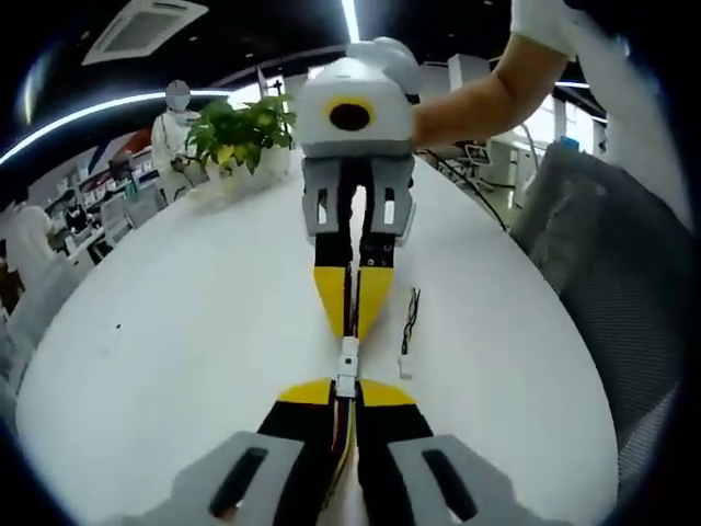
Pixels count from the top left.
(1) Distance of pixel (x=414, y=334) from the lens?
Solution: 0.183 m
(2) Distance of the white table at (x=164, y=329) from the lens?
Solution: 0.210 m
(3) Distance of the white JST connectors at (x=347, y=362) from the lens?
Solution: 0.134 m
(4) Distance of the potted plant at (x=242, y=132) from the lens?
Solution: 0.501 m
